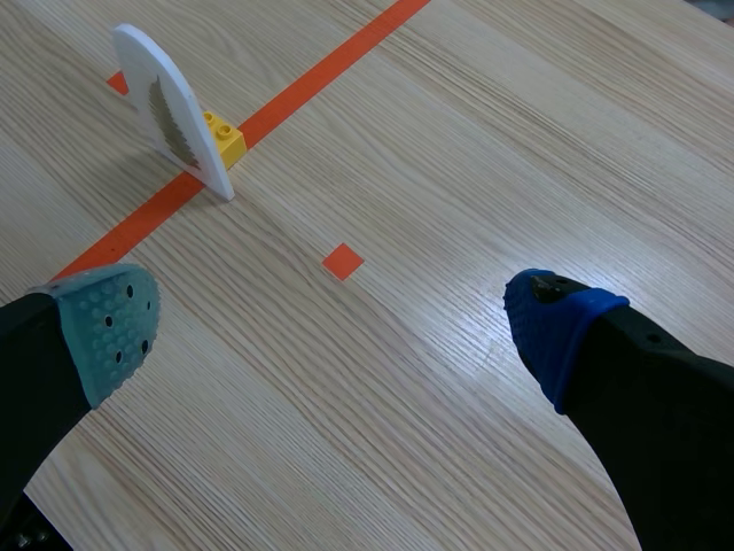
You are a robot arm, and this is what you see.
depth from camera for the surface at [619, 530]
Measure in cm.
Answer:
24.6 cm
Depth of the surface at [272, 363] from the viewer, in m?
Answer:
0.267 m
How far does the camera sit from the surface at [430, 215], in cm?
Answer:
31.0 cm
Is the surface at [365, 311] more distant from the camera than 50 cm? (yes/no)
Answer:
no
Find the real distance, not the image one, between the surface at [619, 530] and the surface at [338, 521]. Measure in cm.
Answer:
15.6 cm
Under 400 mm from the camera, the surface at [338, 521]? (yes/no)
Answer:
yes
